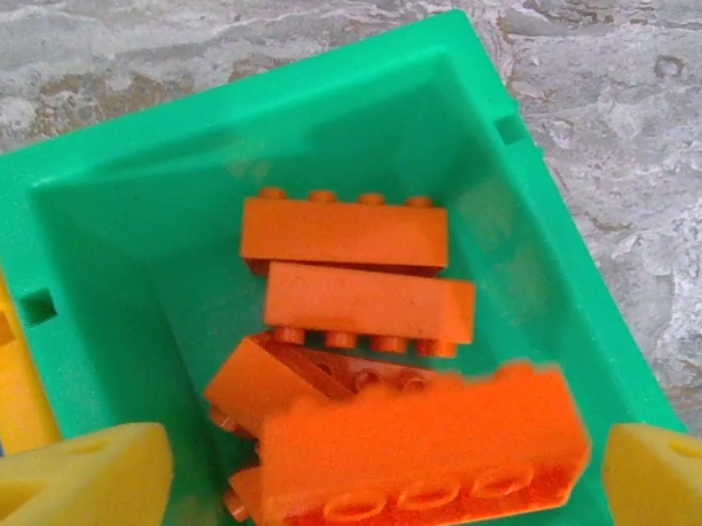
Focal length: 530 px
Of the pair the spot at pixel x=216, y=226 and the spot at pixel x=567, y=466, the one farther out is the spot at pixel x=216, y=226.
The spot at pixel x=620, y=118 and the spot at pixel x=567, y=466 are 0.175m apart.
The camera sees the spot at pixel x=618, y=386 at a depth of 0.116m.
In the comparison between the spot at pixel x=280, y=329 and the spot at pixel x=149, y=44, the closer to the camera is the spot at pixel x=280, y=329.
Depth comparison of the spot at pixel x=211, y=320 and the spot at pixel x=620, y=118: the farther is the spot at pixel x=620, y=118.
